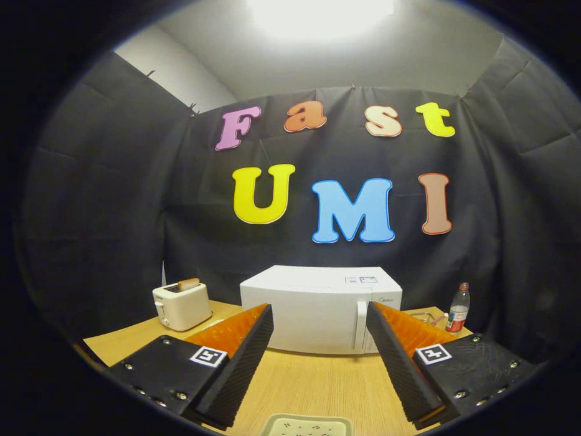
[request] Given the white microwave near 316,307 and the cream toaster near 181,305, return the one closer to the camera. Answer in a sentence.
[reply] Looking at the white microwave near 316,307 and the cream toaster near 181,305, the camera sits closer to the white microwave.
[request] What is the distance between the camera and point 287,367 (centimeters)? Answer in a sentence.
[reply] The estimated depth of point 287,367 from the camera is 37.7 cm.
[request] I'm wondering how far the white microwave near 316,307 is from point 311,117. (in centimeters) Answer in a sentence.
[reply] The 3D distance between point 311,117 and the white microwave near 316,307 comes to 98.7 cm.
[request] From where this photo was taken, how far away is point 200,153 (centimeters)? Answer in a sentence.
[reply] The distance from the camera to point 200,153 is 107.9 cm.
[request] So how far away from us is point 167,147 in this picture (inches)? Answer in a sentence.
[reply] Relative to the camera, point 167,147 sits at a depth of 38.7 in.
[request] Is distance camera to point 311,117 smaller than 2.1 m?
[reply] yes
